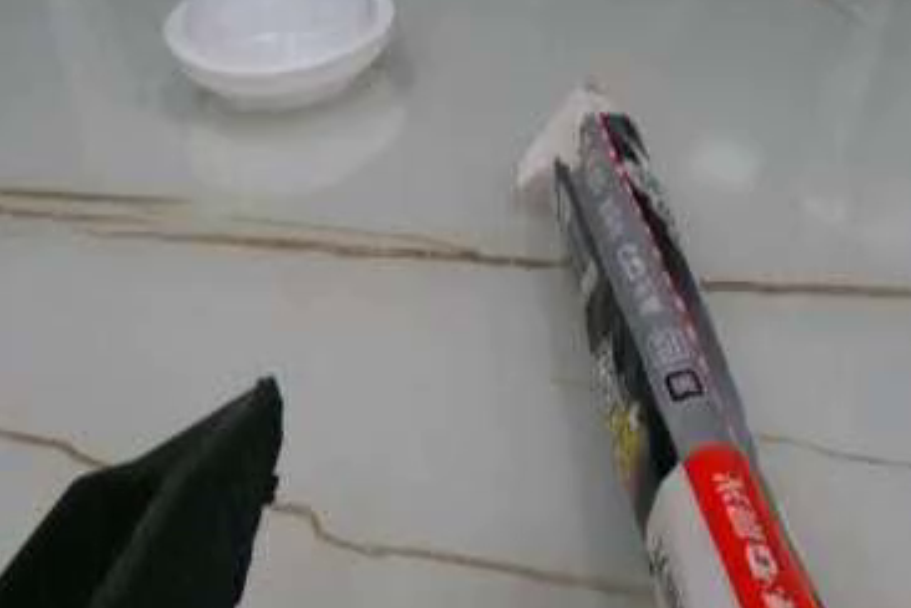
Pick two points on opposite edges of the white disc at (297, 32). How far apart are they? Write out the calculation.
True size ≈ 9.2 cm
Opposite edges: (168, 47), (396, 21)
Size in the image = √((396 - 168)² + (47 - 21)²) = 229 px
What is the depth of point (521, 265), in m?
0.25
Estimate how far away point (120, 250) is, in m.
0.26
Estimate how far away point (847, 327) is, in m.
0.23
